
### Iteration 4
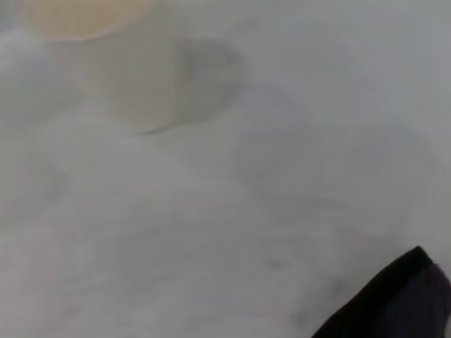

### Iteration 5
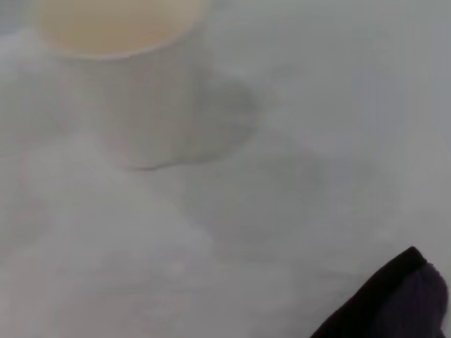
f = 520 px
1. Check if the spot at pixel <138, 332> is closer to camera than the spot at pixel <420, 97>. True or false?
True.
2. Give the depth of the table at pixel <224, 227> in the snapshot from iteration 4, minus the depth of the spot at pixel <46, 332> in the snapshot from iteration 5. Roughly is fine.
2 inches.
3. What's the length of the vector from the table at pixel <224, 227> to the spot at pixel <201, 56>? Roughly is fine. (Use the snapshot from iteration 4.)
5 inches.
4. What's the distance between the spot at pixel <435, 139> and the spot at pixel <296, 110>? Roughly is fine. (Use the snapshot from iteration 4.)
3 inches.
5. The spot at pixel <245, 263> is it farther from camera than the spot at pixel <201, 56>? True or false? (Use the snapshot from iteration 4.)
False.
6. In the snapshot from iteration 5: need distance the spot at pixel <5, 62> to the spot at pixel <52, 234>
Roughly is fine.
5 inches.
